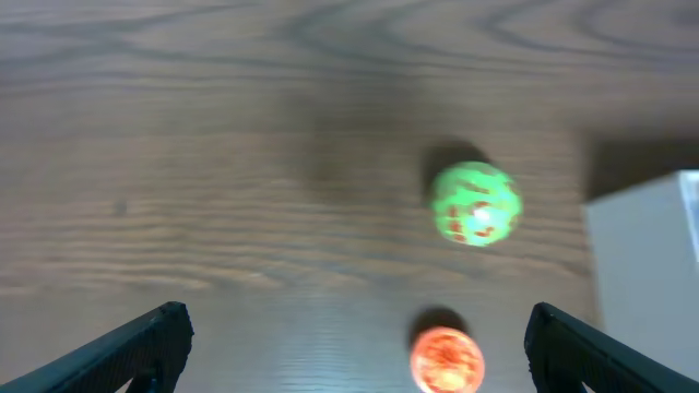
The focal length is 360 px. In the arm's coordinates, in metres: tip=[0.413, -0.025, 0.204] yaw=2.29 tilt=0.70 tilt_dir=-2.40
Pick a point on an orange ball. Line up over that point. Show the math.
Orange ball: at (447, 360)
Where the gripper would land: (356, 298)
Gap right in the image: about 0.069 m
Gap up in the image: about -0.044 m
Image right, in the arm's axes = (cos(yaw), sin(yaw)) = (cos(2.29), sin(2.29)) = (-0.659, 0.752)
Image up, in the arm's axes = (-sin(yaw), cos(yaw)) = (-0.752, -0.659)
Move = gap right * image right + gap up * image up = 0.069 * (-0.659, 0.752) + (-0.044) * (-0.752, -0.659) = (-0.012, 0.081) m
New position = tip + move = (0.413, -0.025) + (-0.012, 0.081) = (0.401, 0.056) m
Distance to move = sqrt((-0.012)^2 + 0.081^2) = 0.082 m
Lined up to begin with (within 0.02 m)? 0.082 >= 0.02, so no
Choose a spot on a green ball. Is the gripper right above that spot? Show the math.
Green ball: at (475, 204)
Where the gripper would land: (356, 298)
Gap right in the image: about 0.084 m
Gap up in the image: about 0.067 m
Image right, in the arm's axes = (cos(yaw), sin(yaw)) = (cos(2.29), sin(2.29)) = (-0.659, 0.752)
Image up, in the arm's axes = (-sin(yaw), cos(yaw)) = (-0.752, -0.659)
Move = gap right * image right + gap up * image up = 0.084 * (-0.659, 0.752) + 0.067 * (-0.752, -0.659) = (-0.106, 0.019) m
New position = tip + move = (0.413, -0.025) + (-0.106, 0.019) = (0.307, -0.006) m
Distance to move = sqrt((-0.106)^2 + 0.019^2) = 0.108 m
Lined up (within 0.02 m)? 0.108 >= 0.02, so no
